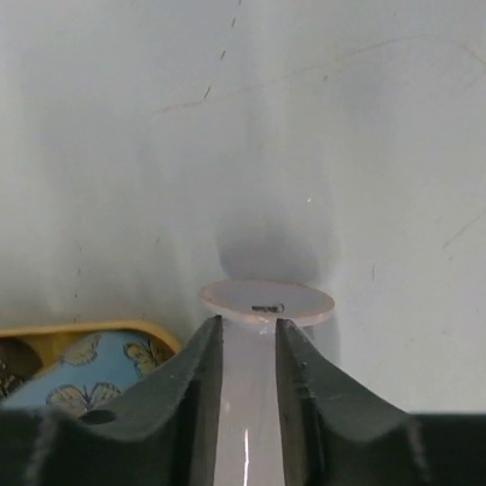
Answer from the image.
Is the gripper going to be short of the light blue mug at pixel (105, 363) even after moving 1.4cm in the direction it points? yes
Q: lateral offset of the light blue mug at pixel (105, 363) from the end effector's fingertips. (in cm) Round it. Looks like 7cm to the left.
